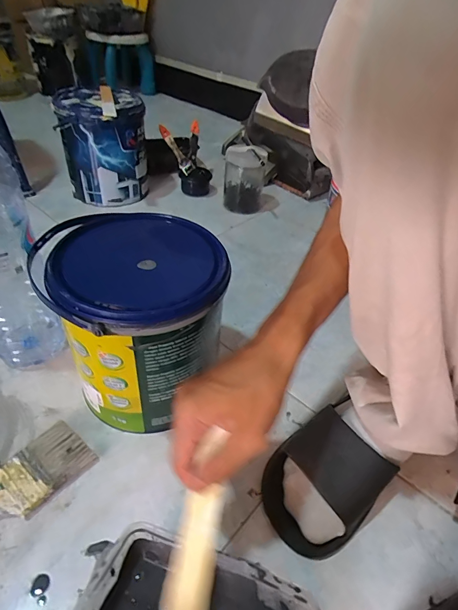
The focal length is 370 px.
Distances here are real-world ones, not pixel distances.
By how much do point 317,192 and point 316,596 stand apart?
815 millimetres

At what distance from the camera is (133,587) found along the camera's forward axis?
0.999 feet

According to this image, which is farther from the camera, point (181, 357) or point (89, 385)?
point (89, 385)

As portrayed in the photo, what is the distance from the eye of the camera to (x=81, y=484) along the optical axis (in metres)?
0.392

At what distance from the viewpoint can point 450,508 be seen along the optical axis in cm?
40.2

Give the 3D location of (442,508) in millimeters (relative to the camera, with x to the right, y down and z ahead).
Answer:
(234, 224, 404)

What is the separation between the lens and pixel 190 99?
55.80 inches

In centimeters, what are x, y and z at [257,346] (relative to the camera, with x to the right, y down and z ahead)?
(2.3, 3.4, 29.7)

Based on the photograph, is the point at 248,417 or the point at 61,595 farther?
the point at 61,595

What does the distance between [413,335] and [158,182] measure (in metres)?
0.811

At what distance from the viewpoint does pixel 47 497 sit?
37.5 cm

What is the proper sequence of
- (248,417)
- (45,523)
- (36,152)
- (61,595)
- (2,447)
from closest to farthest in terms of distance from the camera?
(248,417) → (61,595) → (45,523) → (2,447) → (36,152)

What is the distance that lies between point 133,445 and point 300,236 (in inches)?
21.54

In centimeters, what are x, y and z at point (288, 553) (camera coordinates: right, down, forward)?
(5.8, 24.3, 35.8)

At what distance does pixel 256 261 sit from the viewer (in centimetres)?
73.3

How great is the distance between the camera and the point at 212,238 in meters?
0.419

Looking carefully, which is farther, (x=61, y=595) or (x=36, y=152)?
(x=36, y=152)

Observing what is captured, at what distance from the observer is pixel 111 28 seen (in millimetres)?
1323

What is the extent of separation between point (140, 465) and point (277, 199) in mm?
713

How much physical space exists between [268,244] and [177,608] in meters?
0.625

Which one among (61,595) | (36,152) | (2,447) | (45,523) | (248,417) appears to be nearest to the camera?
(248,417)

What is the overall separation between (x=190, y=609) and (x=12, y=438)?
0.273 m

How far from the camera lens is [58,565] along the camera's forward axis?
33.9 centimetres
